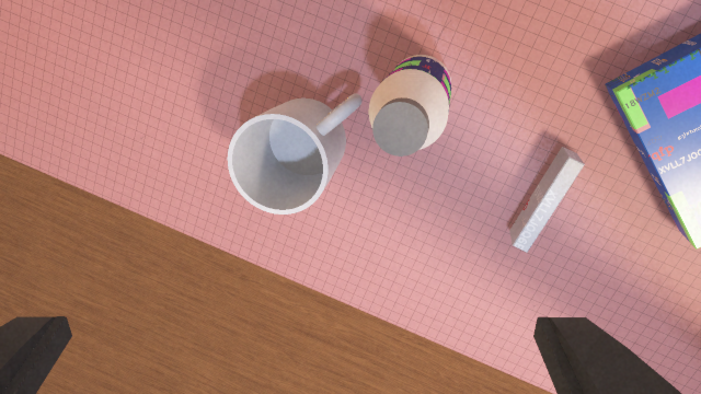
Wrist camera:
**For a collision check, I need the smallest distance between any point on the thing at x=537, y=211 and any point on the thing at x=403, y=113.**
Approximately 9.5 cm

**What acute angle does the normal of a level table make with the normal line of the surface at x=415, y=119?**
Approximately 0 deg

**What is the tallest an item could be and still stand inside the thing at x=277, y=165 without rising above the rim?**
Approximately 7.6 cm

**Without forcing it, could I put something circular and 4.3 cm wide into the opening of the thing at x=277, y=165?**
Yes

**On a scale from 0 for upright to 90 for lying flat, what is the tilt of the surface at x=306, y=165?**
Approximately 90 deg

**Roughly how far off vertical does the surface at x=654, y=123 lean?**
Approximately 90 deg

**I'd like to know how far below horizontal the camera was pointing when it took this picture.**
Approximately 67 deg

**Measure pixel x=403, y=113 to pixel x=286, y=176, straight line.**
Approximately 19.2 cm

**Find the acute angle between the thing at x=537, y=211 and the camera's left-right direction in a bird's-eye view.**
Approximately 66 deg

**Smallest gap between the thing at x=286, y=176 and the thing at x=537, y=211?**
Approximately 15.1 cm

